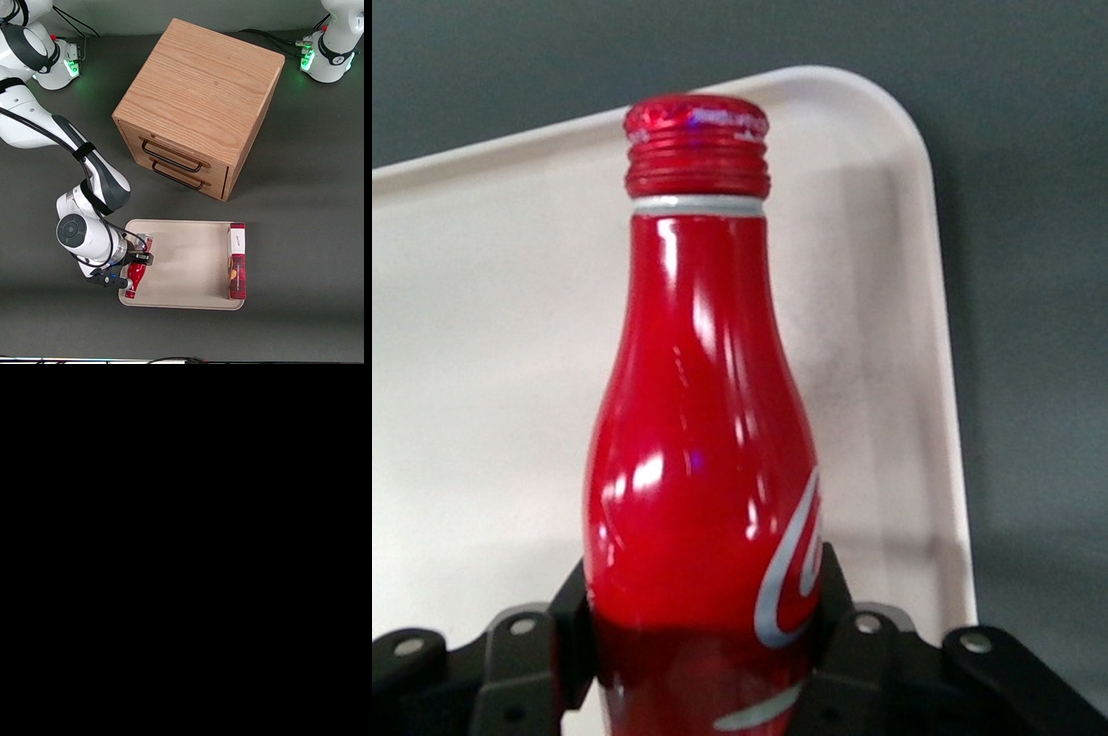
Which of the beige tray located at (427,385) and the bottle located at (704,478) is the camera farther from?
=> beige tray
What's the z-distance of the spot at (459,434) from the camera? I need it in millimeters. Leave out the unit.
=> 226
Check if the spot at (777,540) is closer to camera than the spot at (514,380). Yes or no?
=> yes
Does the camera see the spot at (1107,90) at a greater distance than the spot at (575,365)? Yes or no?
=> no
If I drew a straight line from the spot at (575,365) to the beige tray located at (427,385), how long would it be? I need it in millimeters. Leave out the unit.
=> 64
